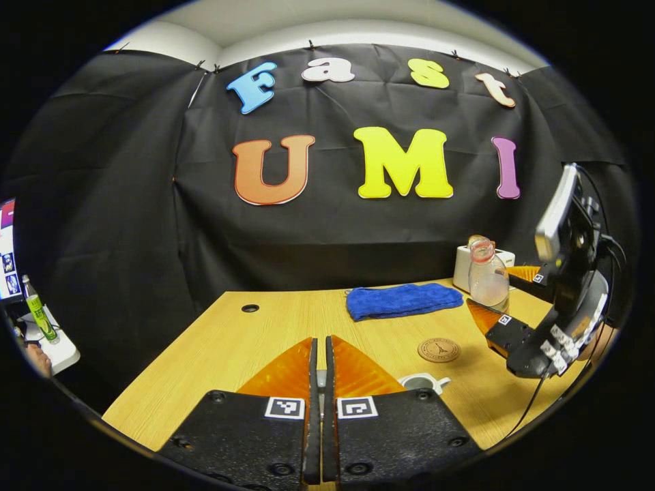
Input: the camera and the round coaster located at column 439, row 350 more than 48 centimetres apart?
Output: nope
Input: As seen in the photo, which lies farther from the camera: the spot at pixel column 263, row 281 or the spot at pixel column 197, row 331?
Output: the spot at pixel column 263, row 281
Input: Taking the spot at pixel column 211, row 326 as the closer one, how much farther is the spot at pixel column 306, row 294? [cm] Roughly is fine.
Output: about 24 centimetres
Input: The spot at pixel column 352, row 241 is how far from the camera? [cm] Roughly is fine.
Output: about 68 centimetres
